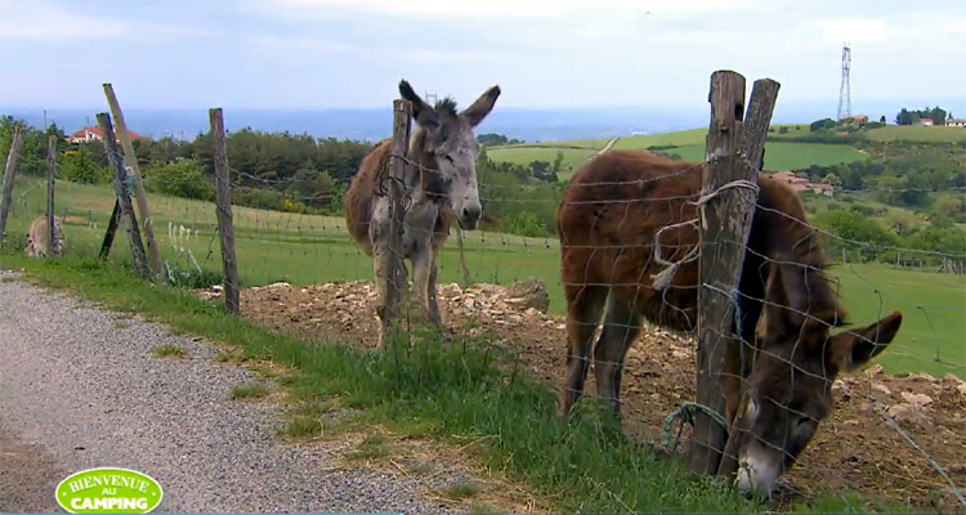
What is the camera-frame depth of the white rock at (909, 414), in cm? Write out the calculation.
Edge pixels: (888, 411), (931, 419)
Actual span across the line of sight ≈ 36.5 cm
Span in pixels = √((931 - 888)² + (419 - 411)²) = 44 px
Focal length ≈ 870 px
Depth = focal length · actual span / span in pixels = 870 · 36.5 / 44 = 721.7 cm
